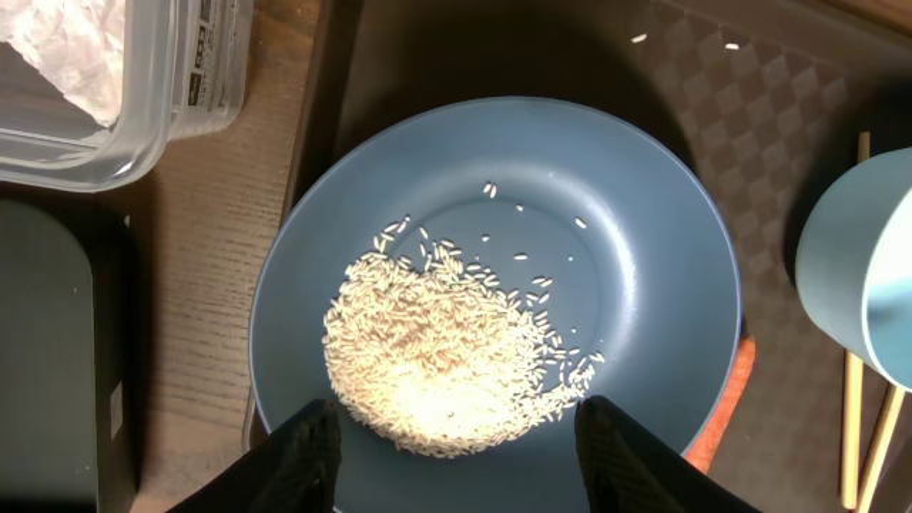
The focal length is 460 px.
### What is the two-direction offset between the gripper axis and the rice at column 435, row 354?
left 1.1 centimetres / down 6.8 centimetres

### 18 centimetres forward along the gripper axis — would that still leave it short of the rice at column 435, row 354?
no

